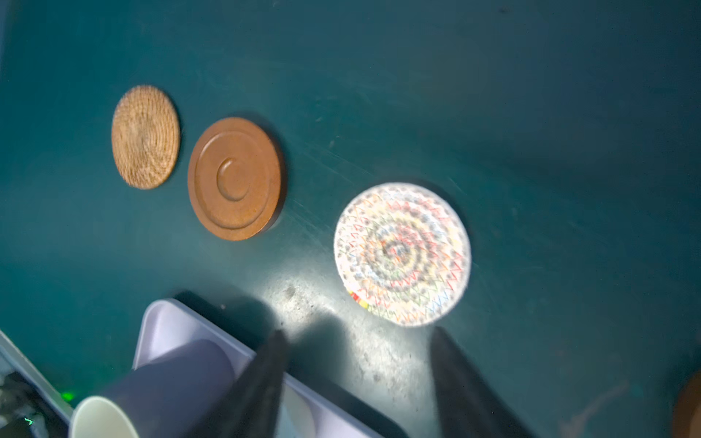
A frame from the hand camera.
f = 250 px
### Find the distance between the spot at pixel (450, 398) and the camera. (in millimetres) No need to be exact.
around 69 mm

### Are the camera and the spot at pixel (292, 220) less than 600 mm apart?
yes

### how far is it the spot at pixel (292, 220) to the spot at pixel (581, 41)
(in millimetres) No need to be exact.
around 246 mm

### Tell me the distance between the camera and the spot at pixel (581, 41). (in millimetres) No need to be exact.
around 161 mm

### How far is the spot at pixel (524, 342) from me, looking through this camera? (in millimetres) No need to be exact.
around 175 mm

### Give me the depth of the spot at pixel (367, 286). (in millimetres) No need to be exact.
around 204 mm

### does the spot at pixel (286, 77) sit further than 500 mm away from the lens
no

